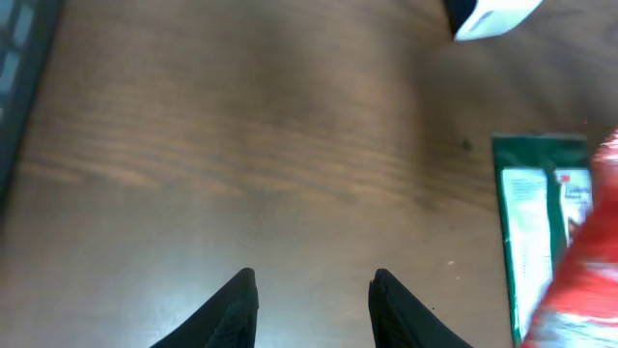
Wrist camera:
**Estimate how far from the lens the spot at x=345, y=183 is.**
31.2 centimeters

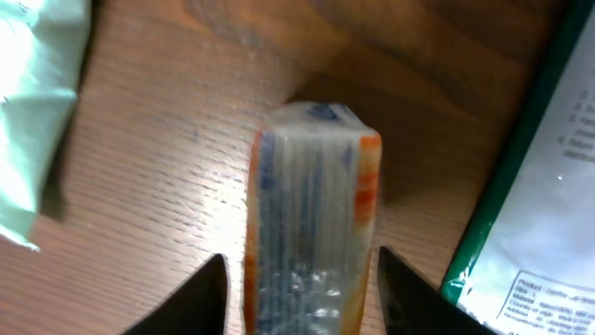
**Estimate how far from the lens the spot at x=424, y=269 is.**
12.0 centimeters

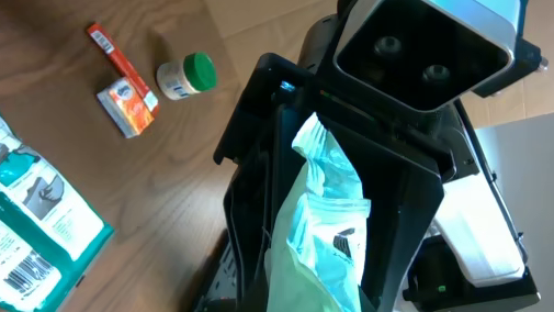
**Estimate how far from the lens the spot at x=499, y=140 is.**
358.8 centimeters

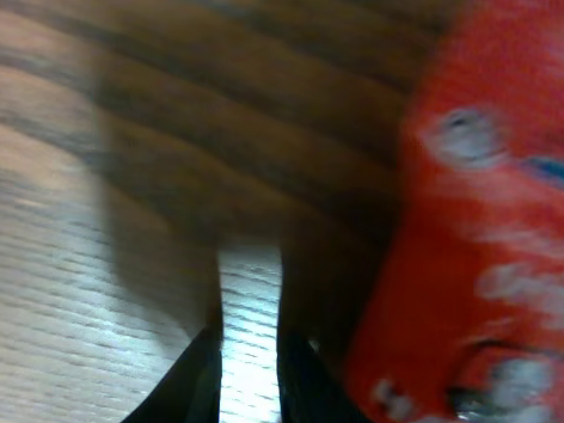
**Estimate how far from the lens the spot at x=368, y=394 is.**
7.2 centimeters

